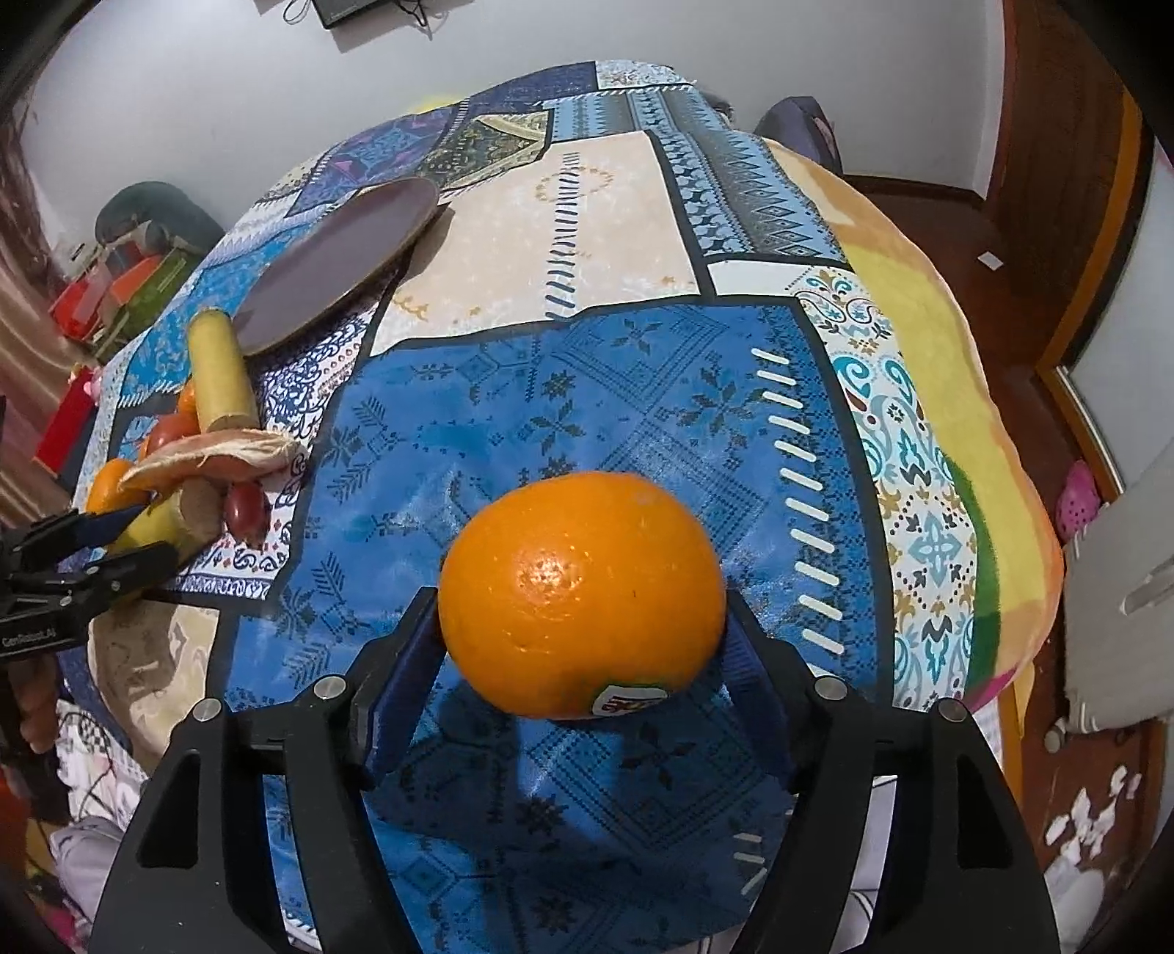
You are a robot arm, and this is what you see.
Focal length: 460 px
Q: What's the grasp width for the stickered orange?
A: Maybe 6.4 centimetres.
